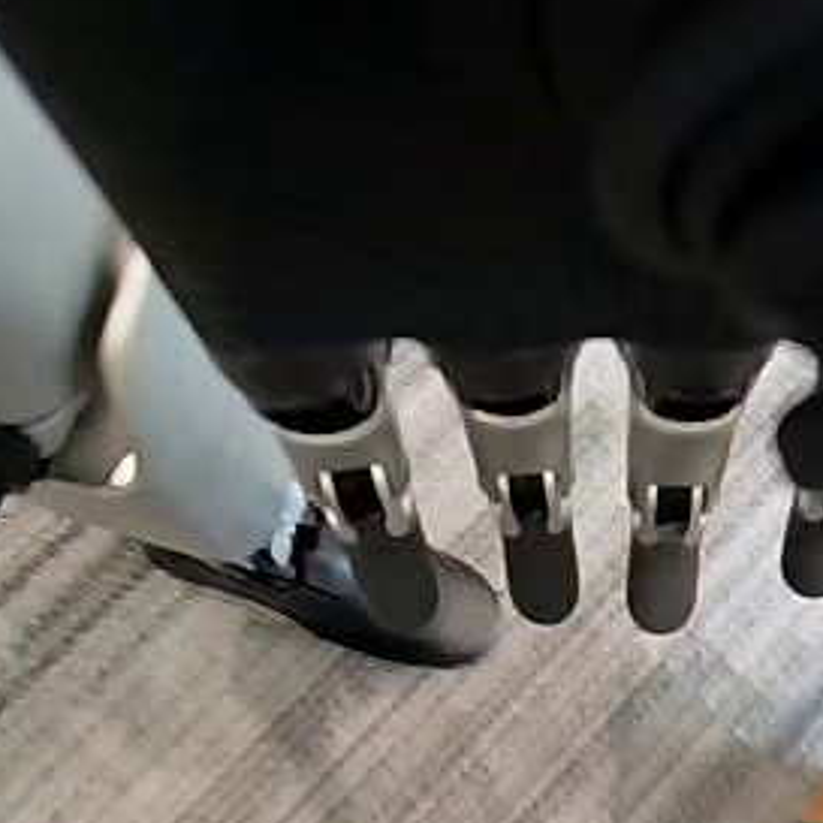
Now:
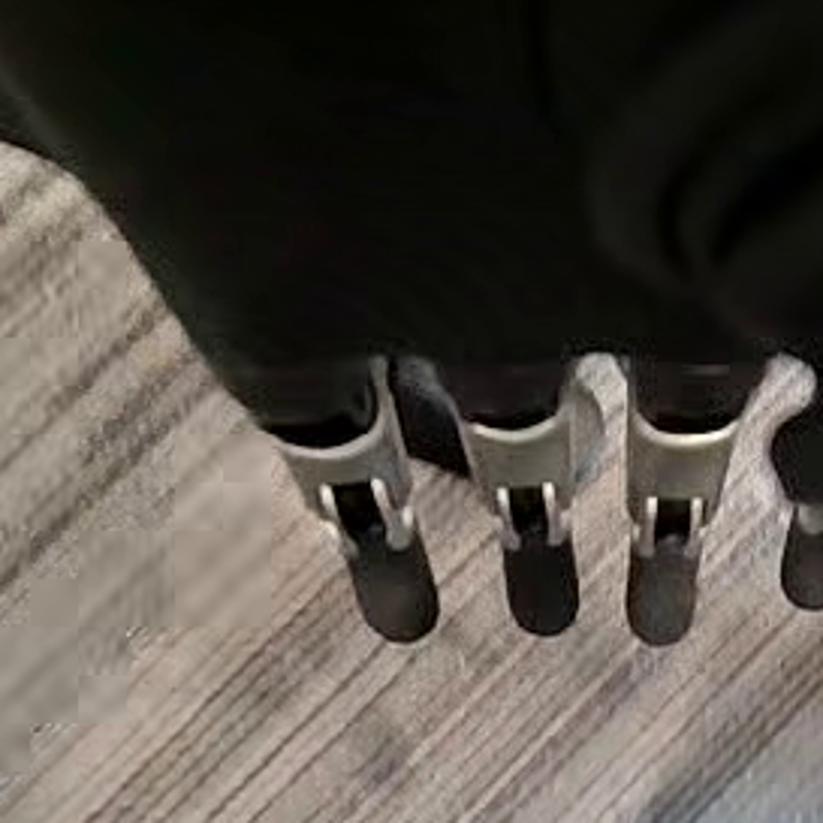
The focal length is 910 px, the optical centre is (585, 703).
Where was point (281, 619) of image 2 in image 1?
[207, 782]
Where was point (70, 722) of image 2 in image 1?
out of view
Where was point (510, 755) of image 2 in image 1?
out of view
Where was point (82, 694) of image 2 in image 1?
out of view
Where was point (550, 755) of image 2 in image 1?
out of view
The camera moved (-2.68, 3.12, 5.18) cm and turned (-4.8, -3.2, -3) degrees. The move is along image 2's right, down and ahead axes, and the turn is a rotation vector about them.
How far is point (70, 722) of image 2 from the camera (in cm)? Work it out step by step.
Match in image 1: out of view, so can't triangulate
Estimated depth ~ 43.9 cm
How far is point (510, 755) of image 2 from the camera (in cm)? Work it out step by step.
Match in image 1: out of view, so can't triangulate
Estimated depth ~ 46.5 cm
